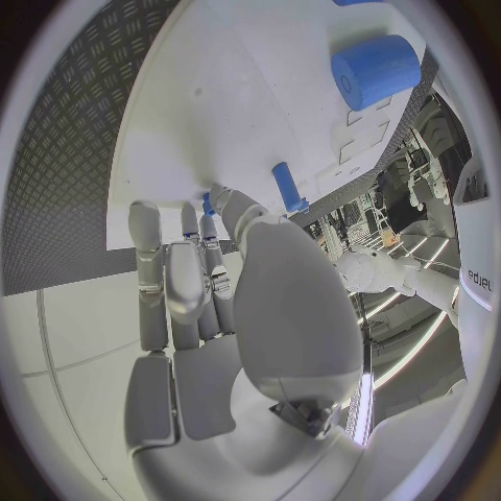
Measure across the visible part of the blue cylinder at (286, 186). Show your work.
True size: about 4.0 cm
Endpoints: (277, 165), (296, 210)
Size in the image = sqrt((296 - 277)^2 + (210 - 165)^2) = 49 px
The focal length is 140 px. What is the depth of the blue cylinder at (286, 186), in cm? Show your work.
Distance = focal length * true size / size in the image = 140 * 4.0 / 49 = 11.4 cm
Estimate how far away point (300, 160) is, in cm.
14.1
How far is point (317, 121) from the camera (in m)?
0.094
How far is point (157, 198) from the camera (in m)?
0.107
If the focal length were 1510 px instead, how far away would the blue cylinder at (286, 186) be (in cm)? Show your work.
Distance = focal length * true size / size in the image = 1510 * 4.0 / 49 = 123.3 cm
